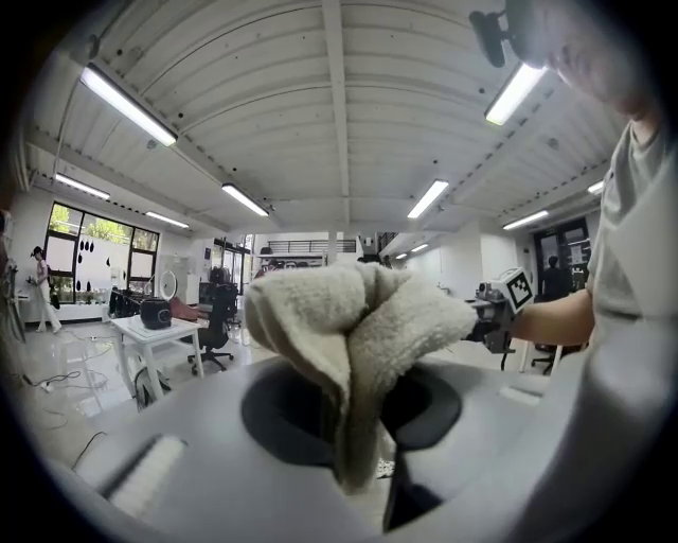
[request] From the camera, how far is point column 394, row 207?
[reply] About 339.3 cm.
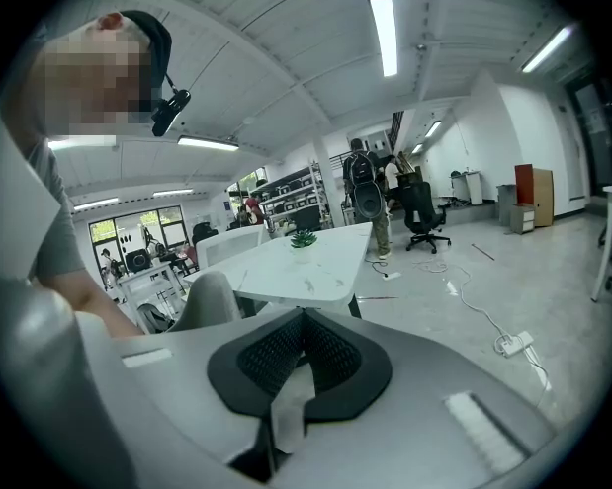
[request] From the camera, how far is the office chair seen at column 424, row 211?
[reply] About 160.5 cm.
